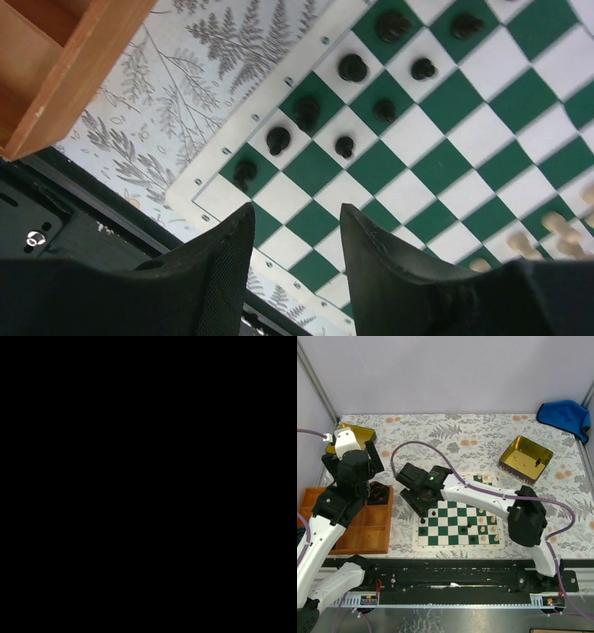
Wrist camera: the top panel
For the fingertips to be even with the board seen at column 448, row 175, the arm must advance 7.5 centimeters.
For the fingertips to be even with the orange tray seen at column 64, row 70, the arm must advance 7.3 centimeters.
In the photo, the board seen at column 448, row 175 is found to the right of the gripper.
